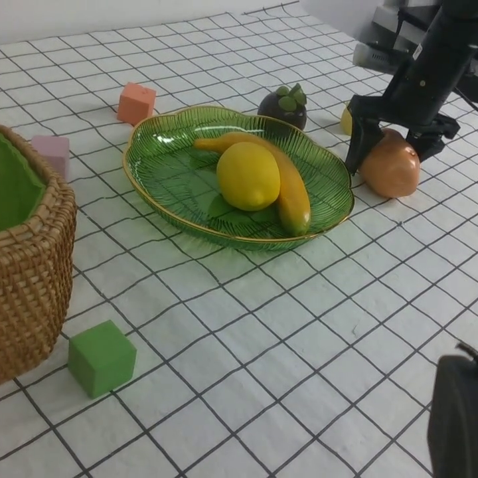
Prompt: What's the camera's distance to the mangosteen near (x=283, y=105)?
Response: 74.8 centimeters

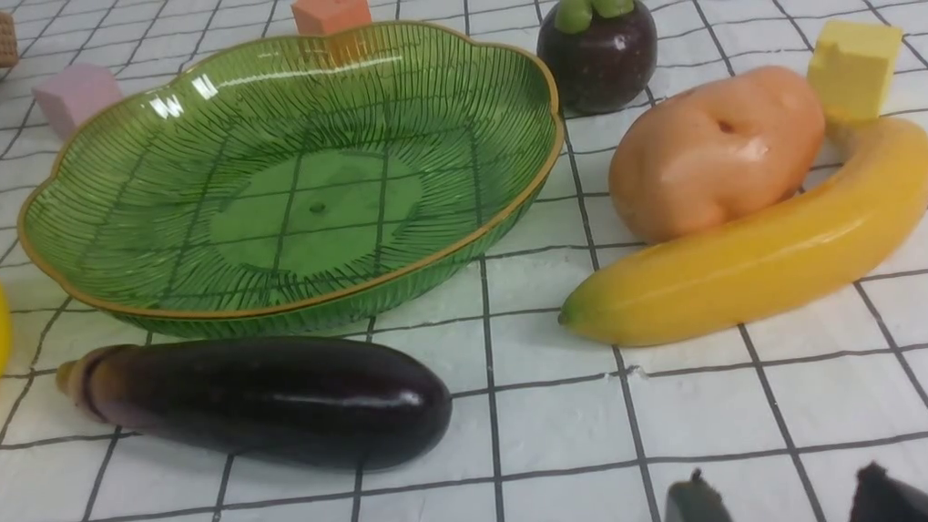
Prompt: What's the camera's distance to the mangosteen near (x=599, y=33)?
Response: 40.9 centimeters

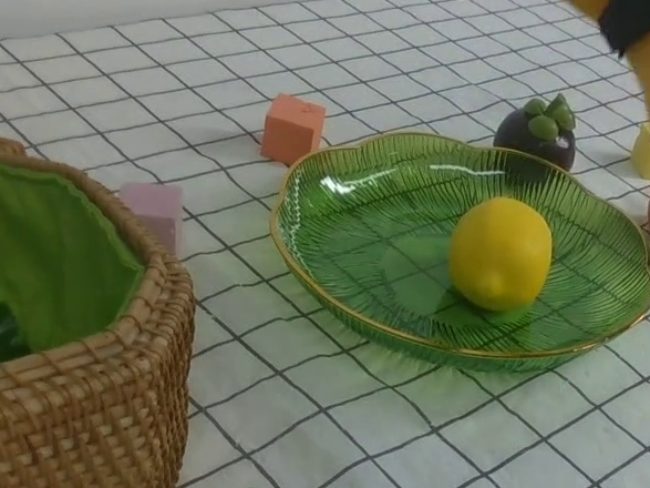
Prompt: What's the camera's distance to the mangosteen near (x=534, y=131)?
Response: 76.5 centimeters

